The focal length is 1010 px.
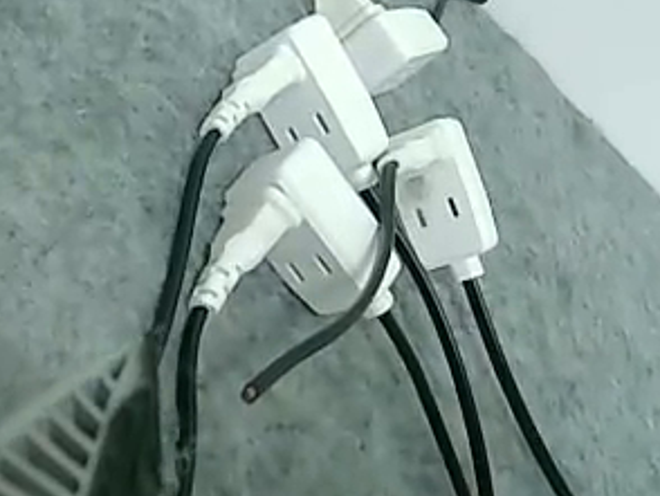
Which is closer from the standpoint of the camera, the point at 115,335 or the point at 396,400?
the point at 115,335

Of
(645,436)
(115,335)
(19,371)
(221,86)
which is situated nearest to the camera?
(19,371)

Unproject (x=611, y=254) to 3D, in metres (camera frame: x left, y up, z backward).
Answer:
(-0.142, -0.003, -0.526)

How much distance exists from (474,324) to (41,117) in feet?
0.65

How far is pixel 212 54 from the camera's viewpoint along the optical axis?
31.8cm

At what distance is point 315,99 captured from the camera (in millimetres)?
313

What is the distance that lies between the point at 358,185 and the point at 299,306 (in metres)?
0.05

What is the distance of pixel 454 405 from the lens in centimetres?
35.4

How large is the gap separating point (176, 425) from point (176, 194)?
66 mm

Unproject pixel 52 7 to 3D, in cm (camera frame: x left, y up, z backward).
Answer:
(7.5, 6.5, -26.7)

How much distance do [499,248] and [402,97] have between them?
0.247 ft

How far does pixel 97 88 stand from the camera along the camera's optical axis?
270mm

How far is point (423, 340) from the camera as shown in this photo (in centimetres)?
35.3

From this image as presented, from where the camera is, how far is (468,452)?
349mm

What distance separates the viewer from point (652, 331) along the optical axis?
0.53 metres

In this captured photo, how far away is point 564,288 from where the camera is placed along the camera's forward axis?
1.528 ft

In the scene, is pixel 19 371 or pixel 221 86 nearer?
pixel 19 371

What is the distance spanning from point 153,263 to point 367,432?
89 mm

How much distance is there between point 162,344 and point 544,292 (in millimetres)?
239

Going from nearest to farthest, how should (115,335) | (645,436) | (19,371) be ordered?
(19,371) < (115,335) < (645,436)

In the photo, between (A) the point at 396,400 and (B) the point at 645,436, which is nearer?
(A) the point at 396,400

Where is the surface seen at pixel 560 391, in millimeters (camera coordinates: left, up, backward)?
(-93, -58, -421)

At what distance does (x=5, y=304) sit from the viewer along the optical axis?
22.1cm
